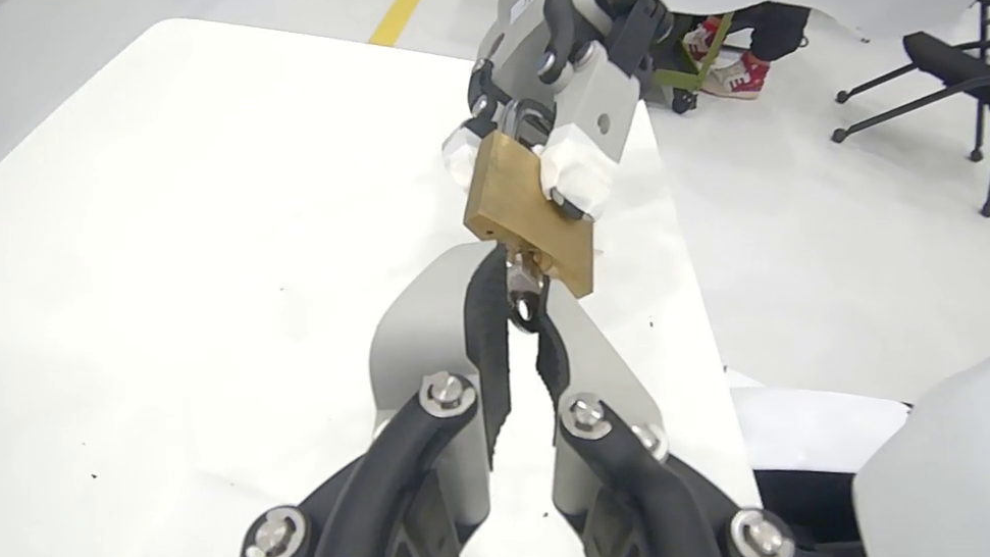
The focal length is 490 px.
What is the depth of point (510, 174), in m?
0.137
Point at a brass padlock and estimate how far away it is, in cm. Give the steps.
Location: (509, 209)
Edge pixels: (473, 174), (592, 247)
Apparent size = √((592 − 473)² + (247 − 174)²) = 140 px
Real size ≈ 4.1 cm
Depth = focal length × real size / apparent size = 490 × 4.1 / 140 = 14.3 cm
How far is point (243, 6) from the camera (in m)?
1.849
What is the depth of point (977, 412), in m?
0.286
